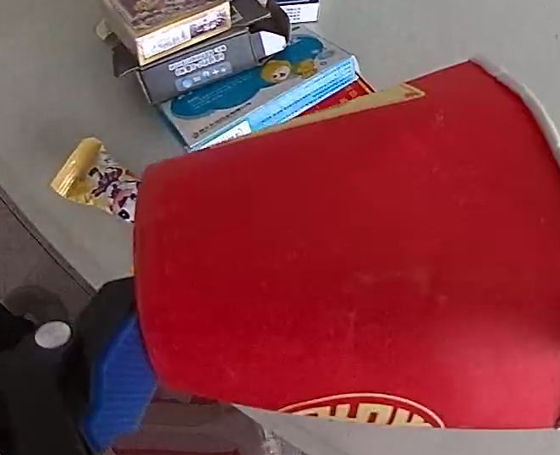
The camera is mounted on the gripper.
Query: Estimate the distance from the camera to point 458,221. Give it in millimetres.
Result: Point 458,221 sits about 89 mm away.
Query: How far from the camera would you say the snack wrapper is in millimetres?
Result: 282 mm, roughly.
Query: Which of point 69,285 and point 305,52 is at the greater distance from the camera?
Result: Point 69,285 lies farther out.
